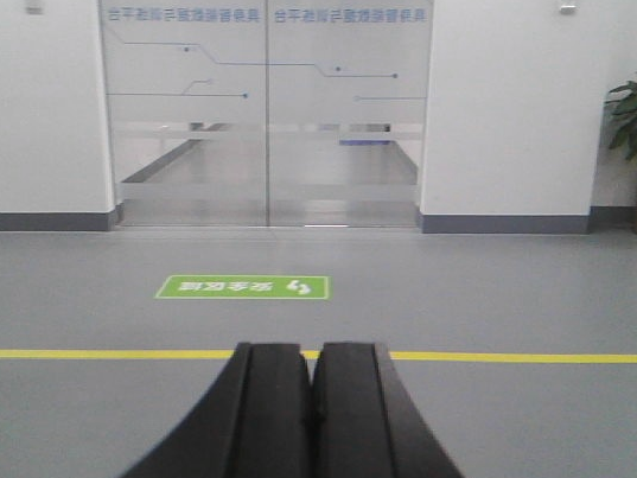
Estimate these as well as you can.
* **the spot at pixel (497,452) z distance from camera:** 1.56 meters.
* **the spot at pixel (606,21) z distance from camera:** 3.09 meters.
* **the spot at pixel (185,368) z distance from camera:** 1.93 meters.
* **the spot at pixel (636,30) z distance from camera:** 3.28 meters.
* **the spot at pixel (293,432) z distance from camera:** 0.10 meters.
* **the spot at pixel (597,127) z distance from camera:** 3.24 meters.
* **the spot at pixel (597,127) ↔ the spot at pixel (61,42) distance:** 2.96 meters.
